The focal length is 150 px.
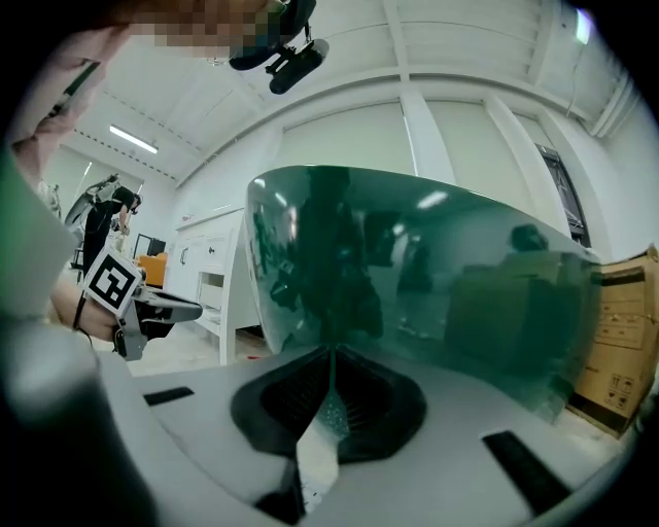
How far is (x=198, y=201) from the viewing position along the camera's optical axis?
2.05 meters

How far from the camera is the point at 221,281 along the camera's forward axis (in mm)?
692

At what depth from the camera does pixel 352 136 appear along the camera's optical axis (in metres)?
1.31

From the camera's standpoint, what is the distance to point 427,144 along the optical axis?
96.3 centimetres

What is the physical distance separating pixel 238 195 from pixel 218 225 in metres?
1.13

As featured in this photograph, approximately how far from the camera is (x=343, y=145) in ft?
4.37

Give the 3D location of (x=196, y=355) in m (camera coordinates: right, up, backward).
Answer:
(-0.643, -0.431, -0.541)

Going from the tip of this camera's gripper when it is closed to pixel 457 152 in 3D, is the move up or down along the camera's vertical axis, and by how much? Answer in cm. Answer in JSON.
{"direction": "up", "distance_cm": 87.1}

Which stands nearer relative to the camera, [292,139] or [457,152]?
[457,152]

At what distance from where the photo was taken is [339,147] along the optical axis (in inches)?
52.97

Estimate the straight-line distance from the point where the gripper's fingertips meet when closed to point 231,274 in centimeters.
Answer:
64.2

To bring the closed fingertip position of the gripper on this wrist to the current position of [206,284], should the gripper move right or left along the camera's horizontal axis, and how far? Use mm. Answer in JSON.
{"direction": "left", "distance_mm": 648}

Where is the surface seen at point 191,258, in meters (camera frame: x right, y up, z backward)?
(-0.884, 0.042, -0.789)

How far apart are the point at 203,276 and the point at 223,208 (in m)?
0.39

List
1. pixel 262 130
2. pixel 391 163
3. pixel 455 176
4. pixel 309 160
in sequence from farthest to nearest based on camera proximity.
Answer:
pixel 262 130, pixel 309 160, pixel 391 163, pixel 455 176

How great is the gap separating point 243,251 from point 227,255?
79 mm

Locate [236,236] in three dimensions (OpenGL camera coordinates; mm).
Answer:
(-435, 135, -646)

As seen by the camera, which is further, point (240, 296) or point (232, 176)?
point (232, 176)

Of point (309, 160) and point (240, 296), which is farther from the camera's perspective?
point (309, 160)

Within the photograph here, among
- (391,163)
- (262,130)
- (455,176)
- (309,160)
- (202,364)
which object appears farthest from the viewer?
(262,130)

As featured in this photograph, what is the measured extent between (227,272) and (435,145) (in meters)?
1.56

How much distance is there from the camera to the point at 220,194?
5.729 feet

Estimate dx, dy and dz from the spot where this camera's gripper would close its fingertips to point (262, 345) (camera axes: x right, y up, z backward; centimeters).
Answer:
(-43.4, -46.0, -78.2)

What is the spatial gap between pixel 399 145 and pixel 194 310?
5.603ft

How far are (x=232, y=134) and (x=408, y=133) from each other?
2934mm

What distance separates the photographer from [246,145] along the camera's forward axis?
177.0 cm

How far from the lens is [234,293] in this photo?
612 mm
